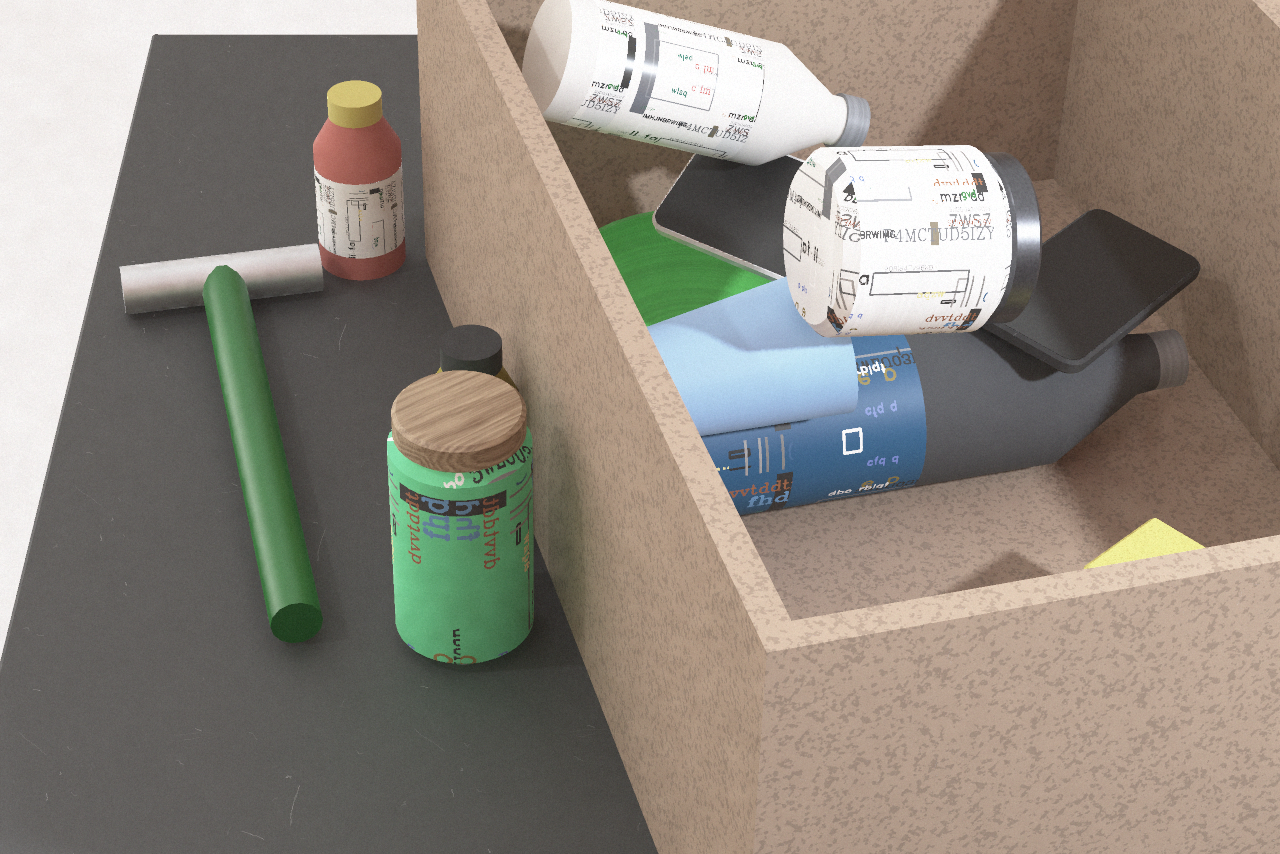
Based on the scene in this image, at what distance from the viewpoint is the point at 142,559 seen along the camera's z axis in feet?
4.144

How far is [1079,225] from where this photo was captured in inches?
52.95

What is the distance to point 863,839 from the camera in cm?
96.5

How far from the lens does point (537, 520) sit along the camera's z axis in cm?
127.0

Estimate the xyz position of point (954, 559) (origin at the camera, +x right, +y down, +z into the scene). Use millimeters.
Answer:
(156, 66, 1271)

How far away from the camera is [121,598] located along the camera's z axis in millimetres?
1240

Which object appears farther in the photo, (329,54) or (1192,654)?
(329,54)

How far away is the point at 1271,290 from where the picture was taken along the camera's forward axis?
4.302ft

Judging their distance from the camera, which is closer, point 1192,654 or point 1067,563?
point 1192,654

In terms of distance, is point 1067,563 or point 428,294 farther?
point 428,294

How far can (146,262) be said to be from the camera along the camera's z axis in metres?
1.472

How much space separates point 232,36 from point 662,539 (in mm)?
783

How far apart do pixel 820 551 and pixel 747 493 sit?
0.173 feet

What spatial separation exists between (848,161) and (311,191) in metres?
0.504

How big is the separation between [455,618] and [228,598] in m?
0.129

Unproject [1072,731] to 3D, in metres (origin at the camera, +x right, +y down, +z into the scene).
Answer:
(0.162, 0.114, 0.962)

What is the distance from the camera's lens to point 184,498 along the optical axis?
1302 mm

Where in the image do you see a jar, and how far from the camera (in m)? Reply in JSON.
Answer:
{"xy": [461, 516], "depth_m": 1.145}
